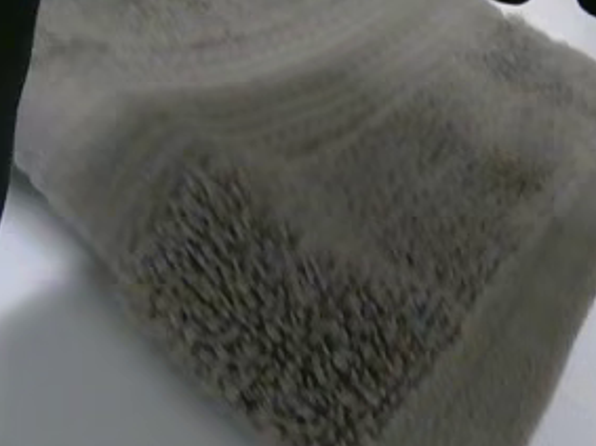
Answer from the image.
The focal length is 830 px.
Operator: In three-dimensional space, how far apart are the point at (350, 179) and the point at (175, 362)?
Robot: Roughly 0.072 meters
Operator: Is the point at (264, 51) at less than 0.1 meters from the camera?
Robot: No
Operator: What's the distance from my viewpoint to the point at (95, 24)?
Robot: Roughly 0.217 meters
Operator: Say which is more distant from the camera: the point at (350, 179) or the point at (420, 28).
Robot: The point at (420, 28)
